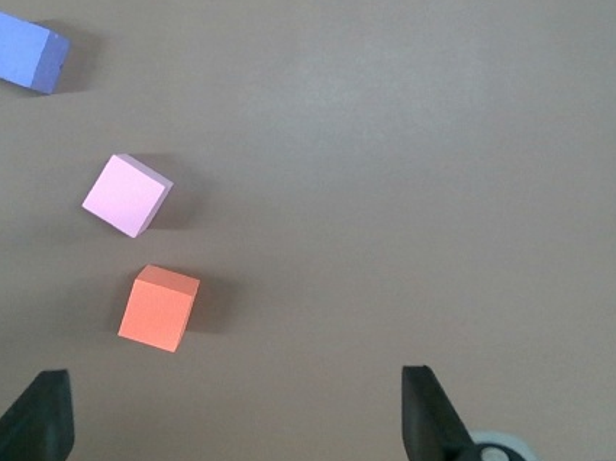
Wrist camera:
Q: To keep clear of the orange block at column 161, row 299, should the operator jog the gripper to the right or left, as seen in the camera image?
A: Right
Q: For the pink block at column 129, row 190 to be kept by the crop, which half of the frame should be trimmed off, right or left?
A: Right
Q: Would shoving the orange block at column 161, row 299 leftward bring it closer to the middle of the picture?
A: No
Q: Which side of the image centre is crowded by the pink block at column 129, row 190, right or left?
A: Left
Q: Working up from the photo's lower edge, would the pink block at column 129, row 190 be met later than the orange block at column 161, row 299?
A: Yes
